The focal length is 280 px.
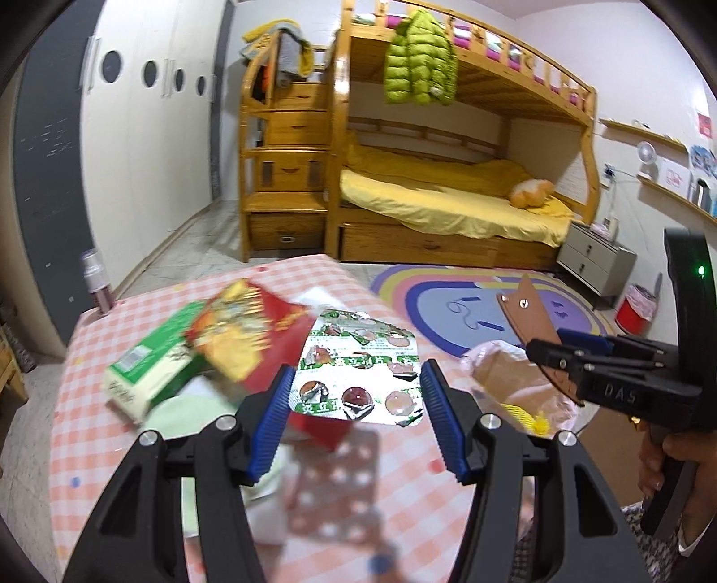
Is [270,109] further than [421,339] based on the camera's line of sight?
Yes

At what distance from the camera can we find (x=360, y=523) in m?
0.14

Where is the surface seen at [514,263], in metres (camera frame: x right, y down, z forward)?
(0.994, -0.252, 1.542)

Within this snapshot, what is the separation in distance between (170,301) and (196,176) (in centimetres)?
197.0

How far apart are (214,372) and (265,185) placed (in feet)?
4.91

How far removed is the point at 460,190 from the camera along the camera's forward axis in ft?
6.55

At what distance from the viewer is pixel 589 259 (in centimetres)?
126.6

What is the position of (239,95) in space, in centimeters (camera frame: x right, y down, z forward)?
(-110.7, -194.3, 187.1)

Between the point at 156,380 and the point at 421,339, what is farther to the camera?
the point at 421,339

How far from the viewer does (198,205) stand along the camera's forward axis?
185.8 cm

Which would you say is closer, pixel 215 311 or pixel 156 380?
pixel 156 380

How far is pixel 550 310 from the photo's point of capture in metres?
1.21

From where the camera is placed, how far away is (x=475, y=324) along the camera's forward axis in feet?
3.48

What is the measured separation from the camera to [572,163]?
1571 mm

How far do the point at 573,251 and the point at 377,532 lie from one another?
1.94m

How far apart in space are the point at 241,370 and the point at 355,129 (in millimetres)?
2620

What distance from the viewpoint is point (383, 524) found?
140mm

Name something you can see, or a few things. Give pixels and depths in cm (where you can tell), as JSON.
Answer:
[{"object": "pink checked tablecloth", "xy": [88, 456]}, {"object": "emptied foil blister pack", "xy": [359, 370], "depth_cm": 12.4}]
